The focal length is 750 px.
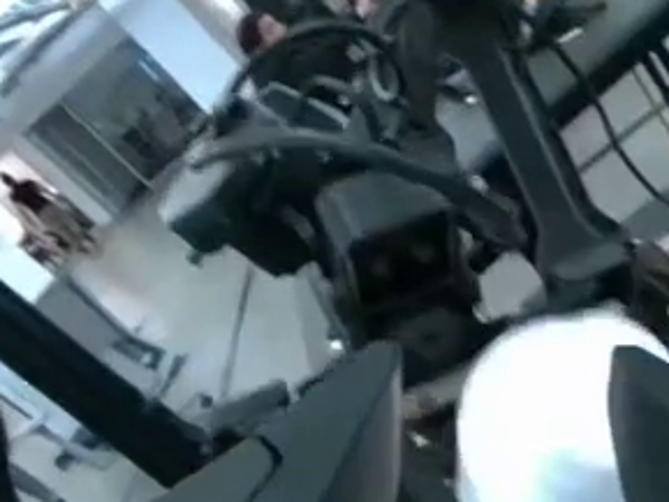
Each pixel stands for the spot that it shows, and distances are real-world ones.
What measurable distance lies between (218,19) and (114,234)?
1.490 metres

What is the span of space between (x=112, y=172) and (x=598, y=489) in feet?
16.604

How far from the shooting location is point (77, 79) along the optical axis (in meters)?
4.761

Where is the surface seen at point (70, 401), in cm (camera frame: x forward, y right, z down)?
(59.3, -19.5, 11.3)

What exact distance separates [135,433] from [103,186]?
4558 mm

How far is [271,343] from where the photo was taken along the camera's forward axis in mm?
3680

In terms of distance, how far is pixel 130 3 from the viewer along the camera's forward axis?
15.469ft

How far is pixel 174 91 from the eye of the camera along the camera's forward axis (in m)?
4.919

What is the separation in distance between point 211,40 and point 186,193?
4773mm

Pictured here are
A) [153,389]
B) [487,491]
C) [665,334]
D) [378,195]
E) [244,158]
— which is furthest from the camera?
[153,389]

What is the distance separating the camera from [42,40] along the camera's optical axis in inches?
180.91

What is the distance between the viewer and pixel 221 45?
4.894m

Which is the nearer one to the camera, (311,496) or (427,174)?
(311,496)

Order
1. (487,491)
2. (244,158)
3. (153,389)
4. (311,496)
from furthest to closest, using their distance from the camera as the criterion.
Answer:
(153,389), (244,158), (487,491), (311,496)

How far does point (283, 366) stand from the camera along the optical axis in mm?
3375

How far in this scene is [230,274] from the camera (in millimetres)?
4854

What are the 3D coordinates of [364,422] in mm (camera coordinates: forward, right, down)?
(80, 3, 18)

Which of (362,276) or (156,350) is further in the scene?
(156,350)

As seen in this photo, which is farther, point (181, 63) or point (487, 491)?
point (181, 63)

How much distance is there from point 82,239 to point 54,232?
0.158 meters

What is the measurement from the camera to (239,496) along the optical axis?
65 mm

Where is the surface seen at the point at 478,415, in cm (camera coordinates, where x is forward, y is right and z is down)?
(14.7, 2.9, 3.3)

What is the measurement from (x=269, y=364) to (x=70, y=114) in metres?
2.275
